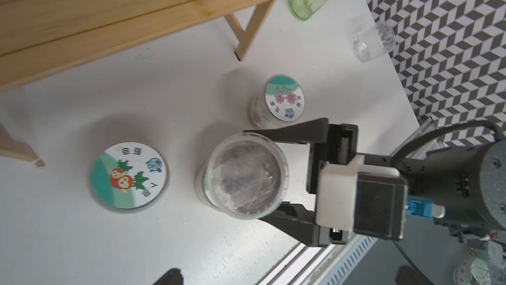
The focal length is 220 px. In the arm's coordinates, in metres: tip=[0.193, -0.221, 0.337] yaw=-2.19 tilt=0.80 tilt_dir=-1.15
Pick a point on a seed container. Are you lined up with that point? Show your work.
Seed container: at (248, 176)
Spot straight below the gripper: (191, 213)
Error right in the picture ≈ 0.014 m
Error up in the picture ≈ 0.043 m
Picture right, in the arm's axes = (cos(yaw), sin(yaw)) = (cos(-2.19), sin(-2.19)) = (-0.580, -0.814)
Picture up, in the arm's axes = (-sin(yaw), cos(yaw)) = (0.814, -0.580)
Move = error right · picture right + error up · picture up = 0.014 · (-0.580, -0.814) + 0.043 · (0.814, -0.580) = (0.027, -0.036) m
Goal = tip + move = (0.193, -0.221) + (0.027, -0.036) = (0.220, -0.257) m
Distance to move = √(0.027² + (-0.036)²) = 0.045 m
Lined up (within 0.02 m)? 0.045 ≥ 0.02, so no
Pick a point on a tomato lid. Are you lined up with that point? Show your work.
Tomato lid: at (128, 178)
Spot straight below the gripper: (191, 213)
Error right in the picture ≈ -0.084 m
Error up in the picture ≈ 0.048 m
Picture right, in the arm's axes = (cos(yaw), sin(yaw)) = (cos(-2.19), sin(-2.19)) = (-0.580, -0.814)
Picture up, in the arm's axes = (-sin(yaw), cos(yaw)) = (0.814, -0.580)
Move = error right · picture right + error up · picture up = -0.084 · (-0.580, -0.814) + 0.048 · (0.814, -0.580) = (0.088, 0.041) m
Goal = tip + move = (0.193, -0.221) + (0.088, 0.041) = (0.281, -0.180) m
Distance to move = √(0.088² + 0.041²) = 0.097 m
Lined up (within 0.02 m)? 0.097 ≥ 0.02, so no
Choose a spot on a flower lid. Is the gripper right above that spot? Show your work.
Flower lid: at (284, 101)
Spot straight below the gripper: (191, 213)
Error right in the picture ≈ 0.127 m
Error up in the picture ≈ 0.177 m
Picture right, in the arm's axes = (cos(yaw), sin(yaw)) = (cos(-2.19), sin(-2.19)) = (-0.580, -0.814)
Picture up, in the arm's axes = (-sin(yaw), cos(yaw)) = (0.814, -0.580)
Move = error right · picture right + error up · picture up = 0.127 · (-0.580, -0.814) + 0.177 · (0.814, -0.580) = (0.070, -0.206) m
Goal = tip + move = (0.193, -0.221) + (0.070, -0.206) = (0.263, -0.427) m
Distance to move = √(0.070² + (-0.206)²) = 0.218 m
Lined up (within 0.02 m)? 0.218 ≥ 0.02, so no
